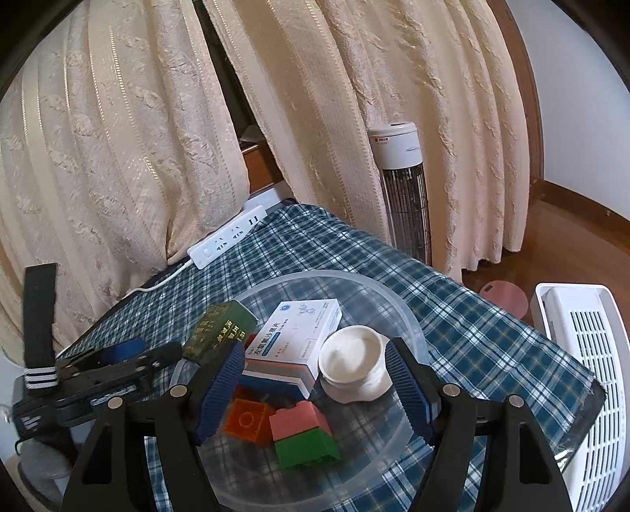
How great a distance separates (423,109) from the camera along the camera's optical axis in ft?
1.786

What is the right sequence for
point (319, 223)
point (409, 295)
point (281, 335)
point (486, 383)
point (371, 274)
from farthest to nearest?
point (319, 223)
point (371, 274)
point (409, 295)
point (281, 335)
point (486, 383)

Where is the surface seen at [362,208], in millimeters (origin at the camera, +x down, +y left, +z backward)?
(-156, -104, -529)

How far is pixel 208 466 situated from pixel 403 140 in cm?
61.5

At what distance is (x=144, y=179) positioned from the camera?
0.380 m

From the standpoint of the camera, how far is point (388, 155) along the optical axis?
1.535ft

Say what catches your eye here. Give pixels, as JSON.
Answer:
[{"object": "clear round basin", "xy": [409, 315]}]

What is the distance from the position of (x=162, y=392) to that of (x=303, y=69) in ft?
1.894

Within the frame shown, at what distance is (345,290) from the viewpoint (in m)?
0.256

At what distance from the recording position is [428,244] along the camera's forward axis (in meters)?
0.651

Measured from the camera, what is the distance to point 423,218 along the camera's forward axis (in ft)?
1.958

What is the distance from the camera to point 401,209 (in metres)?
0.564

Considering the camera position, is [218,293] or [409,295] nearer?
[409,295]

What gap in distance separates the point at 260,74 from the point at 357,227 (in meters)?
0.437

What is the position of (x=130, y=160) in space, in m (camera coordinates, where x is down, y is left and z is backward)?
(-0.240, 0.381, -0.345)

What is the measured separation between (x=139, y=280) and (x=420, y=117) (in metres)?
0.909

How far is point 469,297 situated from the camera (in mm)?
192

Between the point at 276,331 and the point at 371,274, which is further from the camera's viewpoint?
the point at 371,274
